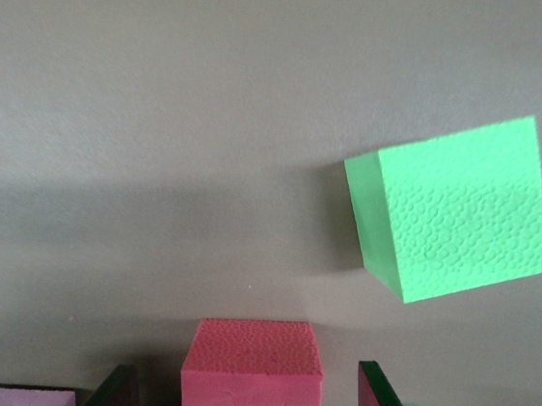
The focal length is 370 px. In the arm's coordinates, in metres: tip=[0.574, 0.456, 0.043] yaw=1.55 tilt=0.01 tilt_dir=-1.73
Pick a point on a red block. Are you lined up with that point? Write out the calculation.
Red block: at (249, 391)
Going straight down, the gripper lands at: (248, 368)
Offset right in the image: about 0.002 m
Offset up in the image: about -0.001 m
Image right, in the arm's axes = (cos(yaw), sin(yaw)) = (cos(1.55), sin(1.55)) = (0.021, 1.000)
Image up, in the arm's axes = (-sin(yaw), cos(yaw)) = (-1.000, 0.021)
Move = offset right * image right + offset up * image up = 0.002 * (0.021, 1.000) + (-0.001) * (-1.000, 0.021) = (0.001, 0.002) m
New position = tip + move = (0.574, 0.456) + (0.001, 0.002) = (0.575, 0.458) m
Length of the move = sqrt(0.001^2 + 0.002^2) = 0.002 m
Lined up (within 0.02 m)? 0.002 < 0.02, so yes
